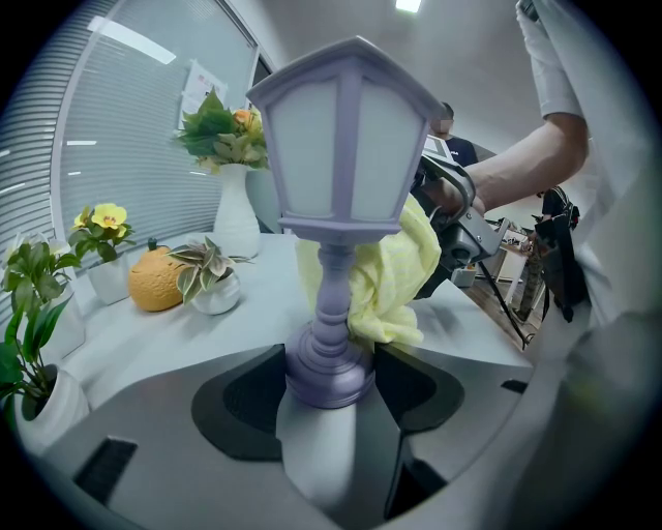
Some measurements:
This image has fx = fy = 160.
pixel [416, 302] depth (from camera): 207mm
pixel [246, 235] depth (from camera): 306mm
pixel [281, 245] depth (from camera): 442mm
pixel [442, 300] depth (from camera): 212mm
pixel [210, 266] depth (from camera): 127mm
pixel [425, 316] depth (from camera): 179mm
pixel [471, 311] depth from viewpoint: 185mm
